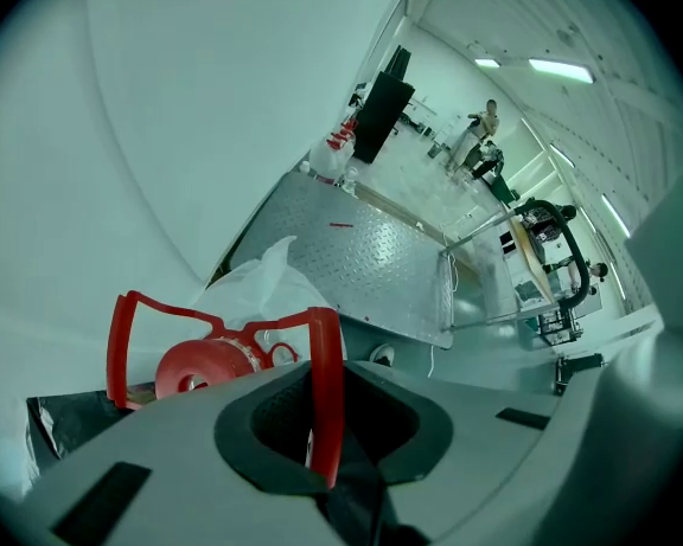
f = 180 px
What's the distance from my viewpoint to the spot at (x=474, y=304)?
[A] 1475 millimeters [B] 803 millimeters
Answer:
A
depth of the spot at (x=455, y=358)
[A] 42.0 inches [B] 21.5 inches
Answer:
A
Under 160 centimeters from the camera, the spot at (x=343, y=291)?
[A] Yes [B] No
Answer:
A
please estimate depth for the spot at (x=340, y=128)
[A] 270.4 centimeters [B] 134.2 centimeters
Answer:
B
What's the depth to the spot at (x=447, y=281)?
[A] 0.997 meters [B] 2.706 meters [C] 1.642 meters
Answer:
A
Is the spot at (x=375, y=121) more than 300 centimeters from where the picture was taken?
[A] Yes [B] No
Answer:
B
